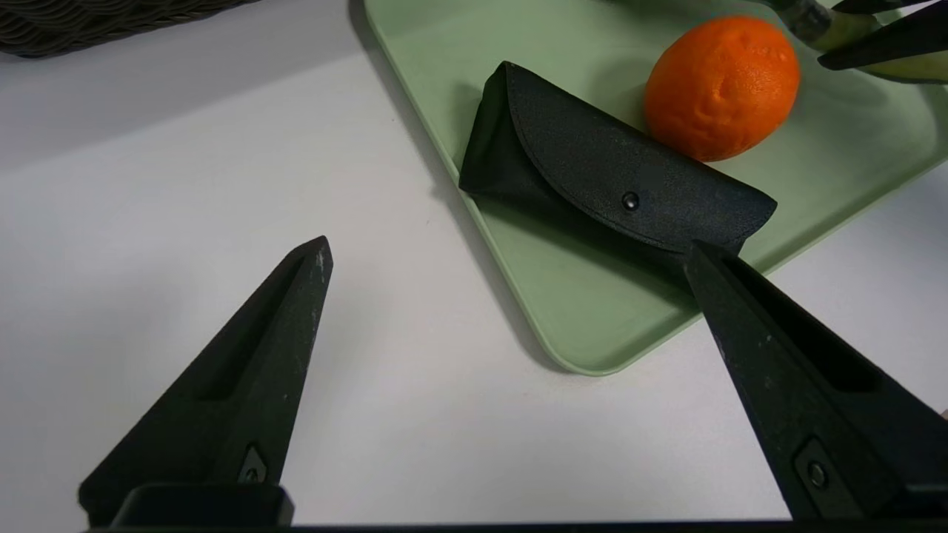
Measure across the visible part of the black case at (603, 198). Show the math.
Real span: about 6.3 cm
Endpoints: (583, 237), (638, 131)
Span in the image = sqrt((638 - 583)^2 + (237 - 131)^2) = 119 px
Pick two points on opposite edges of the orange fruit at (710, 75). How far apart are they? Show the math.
Real span: about 7.0 cm
Endpoints: (679, 38), (763, 139)
Span in the image = sqrt((763 - 679)^2 + (139 - 38)^2) = 131 px
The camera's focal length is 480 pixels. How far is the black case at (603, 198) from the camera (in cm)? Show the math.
Distance from the camera = focal length * real span / span in the image = 480 * 6.3 / 119 = 25.4 cm
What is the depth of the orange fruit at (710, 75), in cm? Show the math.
Distance from the camera = focal length * real span / span in the image = 480 * 7.0 / 131 = 25.6 cm
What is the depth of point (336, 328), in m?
0.24
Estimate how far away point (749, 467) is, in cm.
27.4
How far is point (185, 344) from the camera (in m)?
0.22
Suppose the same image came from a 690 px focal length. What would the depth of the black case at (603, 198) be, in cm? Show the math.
Distance from the camera = focal length * real span / span in the image = 690 * 6.3 / 119 = 36.5 cm
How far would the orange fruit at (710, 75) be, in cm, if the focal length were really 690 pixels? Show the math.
Distance from the camera = focal length * real span / span in the image = 690 * 7.0 / 131 = 36.9 cm
